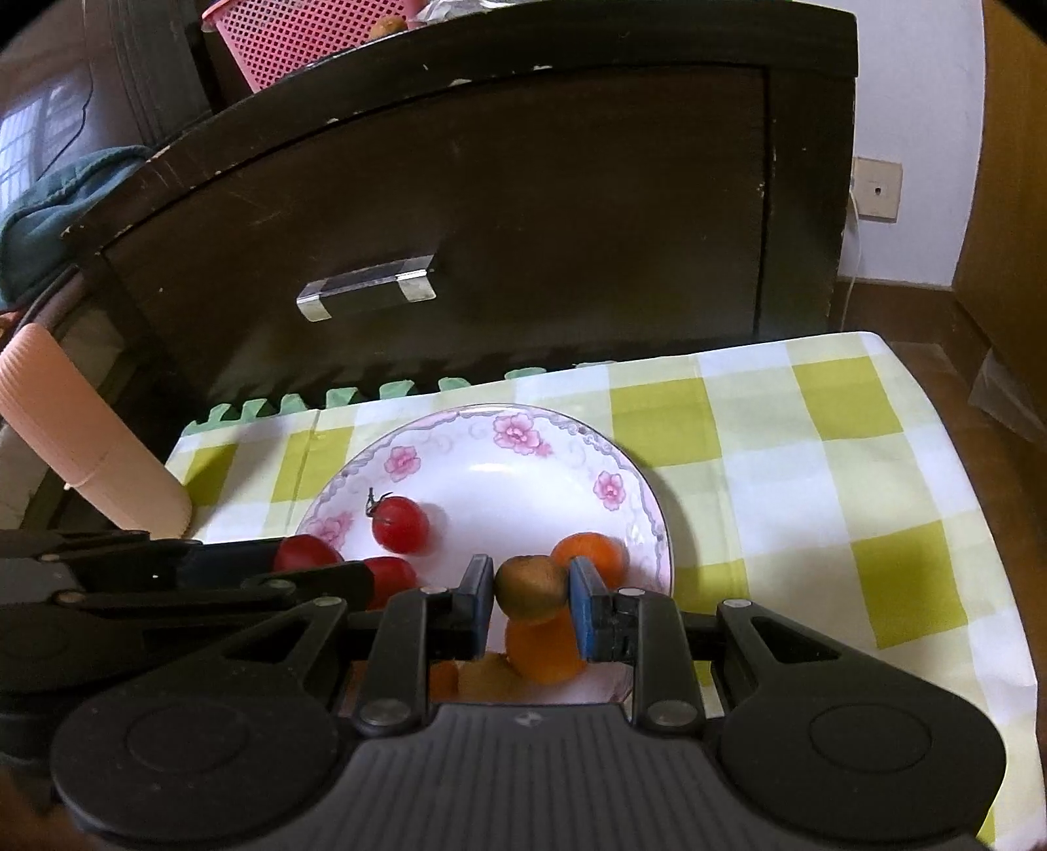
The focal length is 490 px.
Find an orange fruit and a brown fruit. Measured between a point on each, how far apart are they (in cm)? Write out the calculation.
Orange fruit: at (587, 542), depth ~ 19.5 cm
Brown fruit: at (529, 583), depth ~ 13.7 cm
Offset across the image ~ 2.4 cm
Depth offset = 19.5 - 13.7 = 5.8 cm
Distance = sqrt(offset across the image**2 + depth offset**2) = sqrt(2.4**2 + 5.8**2) = 6.3 cm
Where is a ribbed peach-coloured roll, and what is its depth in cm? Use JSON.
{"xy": [125, 486], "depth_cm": 23.5}
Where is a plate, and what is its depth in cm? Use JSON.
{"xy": [503, 480], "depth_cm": 25.0}
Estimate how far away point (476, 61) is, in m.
0.17
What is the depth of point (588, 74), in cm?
16.8
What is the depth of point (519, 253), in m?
0.25
